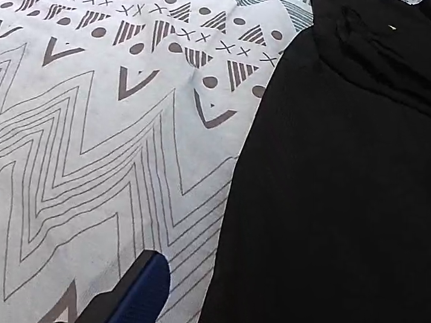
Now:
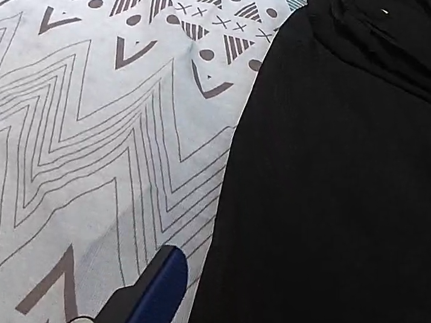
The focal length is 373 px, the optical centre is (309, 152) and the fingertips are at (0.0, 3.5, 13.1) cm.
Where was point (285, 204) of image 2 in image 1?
[287, 235]
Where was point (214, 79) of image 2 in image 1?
[217, 108]
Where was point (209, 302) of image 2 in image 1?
out of view
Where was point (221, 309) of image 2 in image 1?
out of view
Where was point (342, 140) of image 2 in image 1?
[347, 165]
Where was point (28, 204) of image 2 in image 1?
[33, 239]
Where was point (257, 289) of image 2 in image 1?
[257, 320]
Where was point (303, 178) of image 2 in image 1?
[306, 207]
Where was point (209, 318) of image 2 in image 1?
out of view
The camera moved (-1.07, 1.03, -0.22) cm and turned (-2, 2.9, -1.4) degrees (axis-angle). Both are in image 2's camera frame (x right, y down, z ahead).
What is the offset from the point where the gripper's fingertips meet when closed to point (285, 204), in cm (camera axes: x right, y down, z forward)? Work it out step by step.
Match in image 1: (287, 235)
Lens distortion: small
Without the rotation = (287, 235) rotated by (2, -2.9, 1.4) degrees = (266, 221)
Disparity in x = 266 - 285 = -19 px
Pixels from centre = 266 - 309 = -43 px
Depth = (focal length * move right - pixels from centre * move ahead) / disparity = (373 * (-1.07) - (-43) * (-0.22)) / (-19) = (-399.11 - 9.46) / (-19) = -408.57 / (-19) = 21.5 cm
Right of the camera = (x - centre x) * depth / focal length = (285 - 309) * 21.5 / 373 = -1.4 cm
Down from the camera = (y - centre y) * depth / focal length = (204 - 152) * 21.5 / 373 = 3.0 cm
Offset = (right, down, depth) - fingertips = (-1.4, 3.0, 21.5) - (0.0, 3.5, 13.1) = (-1.4, -0.5, 8.4) cm
Between the fingers? no
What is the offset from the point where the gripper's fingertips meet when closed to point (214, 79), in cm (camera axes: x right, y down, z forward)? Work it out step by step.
Match in image 1: (217, 108)
Lens distortion: too large to triangulate
Depth by eye ≈ 28.3 cm
Right of the camera ≈ -7.5 cm
Down from the camera ≈ -5.7 cm
Offset = (right, down, depth) - fingertips = (-7.5, -5.7, 28.3) - (0.0, 3.5, 13.1) = (-7.5, -9.2, 15.2) cm
Between the fingers? no
